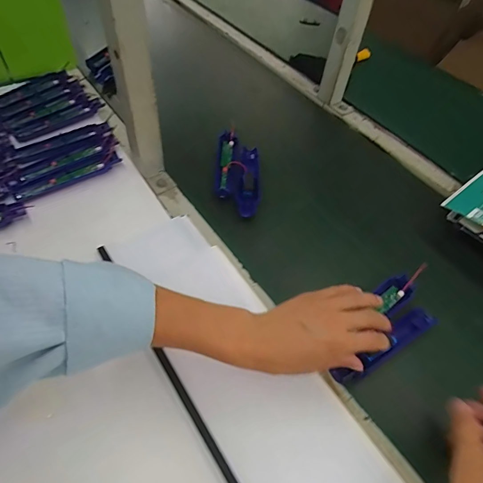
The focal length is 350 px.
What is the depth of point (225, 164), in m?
0.62
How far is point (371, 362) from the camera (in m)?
0.44
